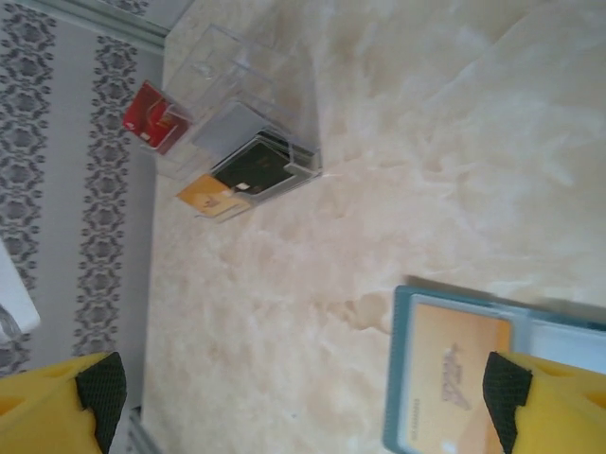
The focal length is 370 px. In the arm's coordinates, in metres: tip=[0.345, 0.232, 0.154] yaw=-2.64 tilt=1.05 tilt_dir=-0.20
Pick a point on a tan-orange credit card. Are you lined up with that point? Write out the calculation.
Tan-orange credit card: at (459, 374)
Where the gripper would land, going straight down: (534, 329)
Offset right in the image ≈ -0.038 m
Offset up in the image ≈ -0.027 m
Image right, in the arm's axes = (cos(yaw), sin(yaw)) = (cos(-2.64), sin(-2.64)) = (-0.877, -0.481)
Image up, in the arm's axes = (-sin(yaw), cos(yaw)) = (0.481, -0.877)
Move = offset right × image right + offset up × image up = -0.038 × (-0.877, -0.481) + (-0.027) × (0.481, -0.877) = (0.020, 0.042) m
Goal = tip + move = (0.345, 0.232) + (0.020, 0.042) = (0.365, 0.274) m
Length of the move = √(0.020² + 0.042²) = 0.047 m
Lined up (within 0.02 m)? 0.047 ≥ 0.02, so no
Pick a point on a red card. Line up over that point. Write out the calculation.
Red card: at (151, 118)
Where the gripper would land, going straight down: (534, 329)
Offset right in the image ≈ -0.298 m
Offset up in the image ≈ 0.187 m
Image right, in the arm's axes = (cos(yaw), sin(yaw)) = (cos(-2.64), sin(-2.64)) = (-0.877, -0.481)
Image up, in the arm's axes = (-sin(yaw), cos(yaw)) = (0.481, -0.877)
Move = offset right × image right + offset up × image up = -0.298 × (-0.877, -0.481) + 0.187 × (0.481, -0.877) = (0.351, -0.021) m
Goal = tip + move = (0.345, 0.232) + (0.351, -0.021) = (0.696, 0.211) m
Length of the move = √(0.351² + (-0.021)²) = 0.352 m
Lined up before moving (within 0.02 m)? 0.352 ≥ 0.02, so no
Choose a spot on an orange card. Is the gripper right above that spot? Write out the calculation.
Orange card: at (213, 196)
Where the gripper would land, going straight down: (534, 329)
Offset right in the image ≈ -0.292 m
Offset up in the image ≈ 0.114 m
Image right, in the arm's axes = (cos(yaw), sin(yaw)) = (cos(-2.64), sin(-2.64)) = (-0.877, -0.481)
Image up, in the arm's axes = (-sin(yaw), cos(yaw)) = (0.481, -0.877)
Move = offset right × image right + offset up × image up = -0.292 × (-0.877, -0.481) + 0.114 × (0.481, -0.877) = (0.311, 0.040) m
Goal = tip + move = (0.345, 0.232) + (0.311, 0.040) = (0.656, 0.272) m
Length of the move = √(0.311² + 0.040²) = 0.314 m
Lined up (within 0.02 m)? 0.314 ≥ 0.02, so no
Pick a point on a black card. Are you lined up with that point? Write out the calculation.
Black card: at (251, 165)
Where the gripper would land, going straight down: (534, 329)
Offset right in the image ≈ -0.200 m
Offset up in the image ≈ 0.124 m
Image right, in the arm's axes = (cos(yaw), sin(yaw)) = (cos(-2.64), sin(-2.64)) = (-0.877, -0.481)
Image up, in the arm's axes = (-sin(yaw), cos(yaw)) = (0.481, -0.877)
Move = offset right × image right + offset up × image up = -0.200 × (-0.877, -0.481) + 0.124 × (0.481, -0.877) = (0.235, -0.013) m
Goal = tip + move = (0.345, 0.232) + (0.235, -0.013) = (0.580, 0.219) m
Length of the move = √(0.235² + (-0.013)²) = 0.235 m
Lined up (within 0.02 m)? 0.235 ≥ 0.02, so no
